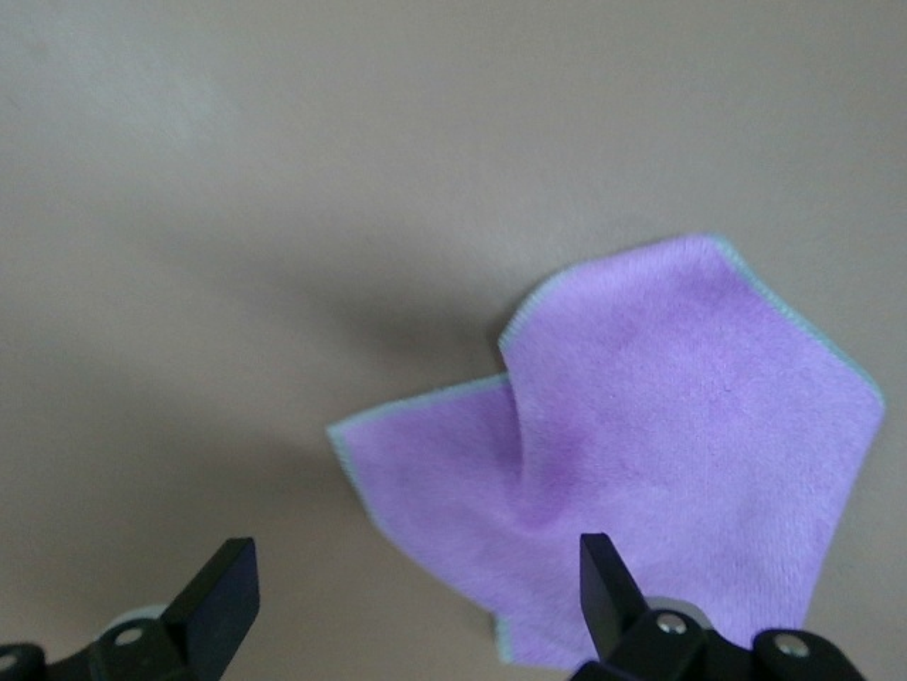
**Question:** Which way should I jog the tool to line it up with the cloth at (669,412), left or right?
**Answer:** right

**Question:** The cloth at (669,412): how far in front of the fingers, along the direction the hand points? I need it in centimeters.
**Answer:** about 10.2 cm

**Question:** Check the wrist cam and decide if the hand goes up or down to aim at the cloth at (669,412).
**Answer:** up

